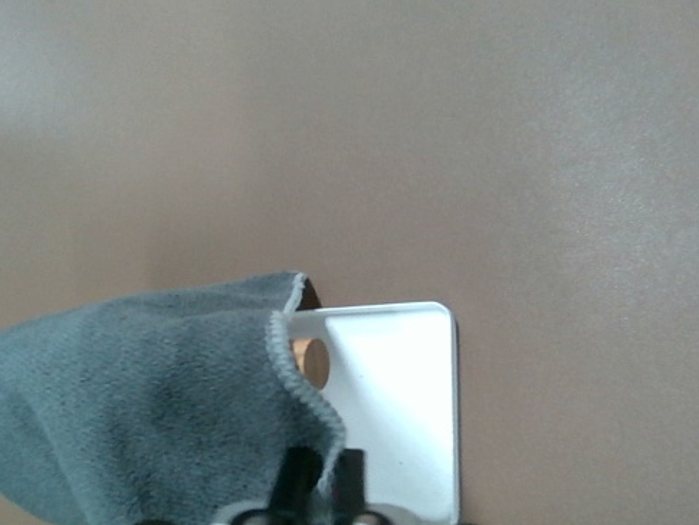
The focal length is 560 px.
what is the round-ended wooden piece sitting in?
the wooden piece is in the white tray.
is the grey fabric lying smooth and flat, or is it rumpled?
rumpled and draped
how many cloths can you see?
there's one cloth.
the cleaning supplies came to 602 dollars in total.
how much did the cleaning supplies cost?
they cost 602 dollars.
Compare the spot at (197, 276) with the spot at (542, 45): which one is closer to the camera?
the spot at (542, 45)
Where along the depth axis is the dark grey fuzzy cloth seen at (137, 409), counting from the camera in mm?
153 millimeters
